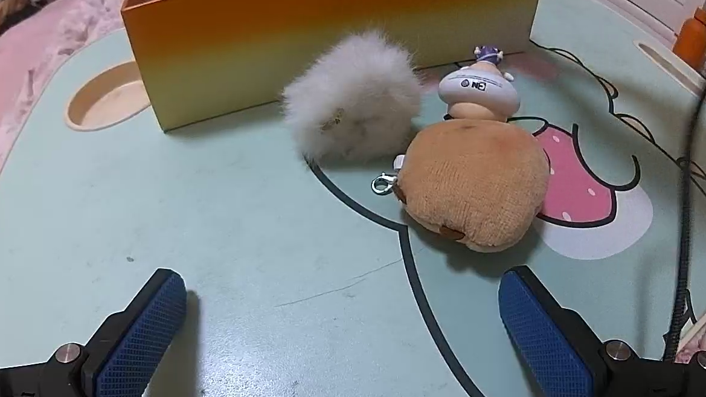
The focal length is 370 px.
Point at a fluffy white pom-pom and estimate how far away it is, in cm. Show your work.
Pixel: (354, 107)
Edge pixels: (284, 108), (421, 88)
Size in the image = sqrt((421 - 284)^2 + (108 - 88)^2) = 138 px
Physical size: about 5.3 cm
Distance from the camera = focal length * physical size / size in the image = 370 * 5.3 / 138 = 14.2 cm
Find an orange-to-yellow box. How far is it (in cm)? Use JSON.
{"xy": [227, 20], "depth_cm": 14.0}
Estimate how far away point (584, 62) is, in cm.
22.4
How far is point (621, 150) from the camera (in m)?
0.16
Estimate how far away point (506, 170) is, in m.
0.11
